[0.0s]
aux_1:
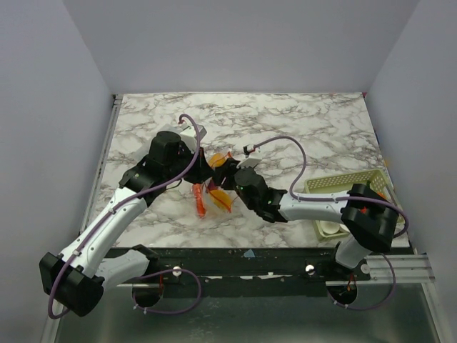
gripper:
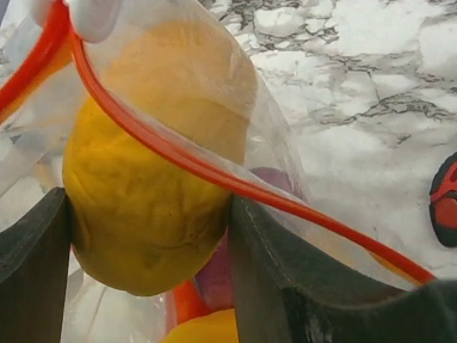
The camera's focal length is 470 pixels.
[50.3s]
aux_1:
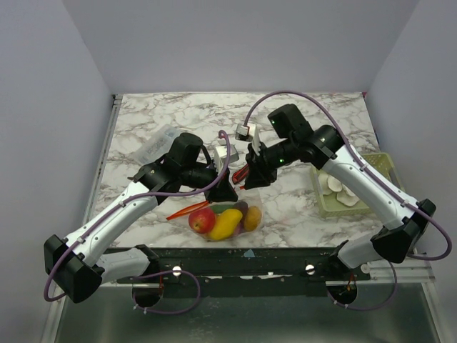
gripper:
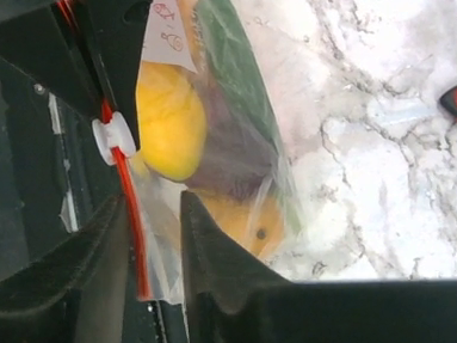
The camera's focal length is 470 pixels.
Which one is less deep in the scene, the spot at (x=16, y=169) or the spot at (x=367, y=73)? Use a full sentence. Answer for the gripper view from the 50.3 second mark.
Depth-wise, of the spot at (x=16, y=169) and the spot at (x=367, y=73), the nearer is the spot at (x=367, y=73).

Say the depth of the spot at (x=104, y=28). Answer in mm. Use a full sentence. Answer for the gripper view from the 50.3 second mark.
In camera coordinates, the spot at (x=104, y=28) has a depth of 121 millimeters.

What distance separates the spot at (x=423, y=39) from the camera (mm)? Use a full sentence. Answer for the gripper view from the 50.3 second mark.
From the lens, the spot at (x=423, y=39) is about 368 millimeters away.

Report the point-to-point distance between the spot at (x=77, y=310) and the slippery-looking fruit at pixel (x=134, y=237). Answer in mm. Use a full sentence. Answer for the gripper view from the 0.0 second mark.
The Euclidean distance from the spot at (x=77, y=310) to the slippery-looking fruit at pixel (x=134, y=237) measures 47 millimeters.

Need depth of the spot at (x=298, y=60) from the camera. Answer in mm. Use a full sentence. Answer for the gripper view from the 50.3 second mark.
The camera's distance to the spot at (x=298, y=60) comes out to 390 millimeters.

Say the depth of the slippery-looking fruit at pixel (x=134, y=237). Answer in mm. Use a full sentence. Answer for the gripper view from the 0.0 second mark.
Judging by eye, the slippery-looking fruit at pixel (x=134, y=237) is 125 millimeters from the camera.

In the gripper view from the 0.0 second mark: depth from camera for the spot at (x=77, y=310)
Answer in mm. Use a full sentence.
Looking through the camera, the spot at (x=77, y=310) is about 78 millimeters away.

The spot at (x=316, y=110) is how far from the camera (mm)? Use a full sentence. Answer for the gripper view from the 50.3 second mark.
The spot at (x=316, y=110) sits 389 millimeters from the camera.

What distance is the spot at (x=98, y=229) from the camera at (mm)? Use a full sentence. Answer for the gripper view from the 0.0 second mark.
From the lens, the spot at (x=98, y=229) is about 105 millimeters away.

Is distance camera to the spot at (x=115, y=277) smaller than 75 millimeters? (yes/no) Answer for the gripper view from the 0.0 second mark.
no

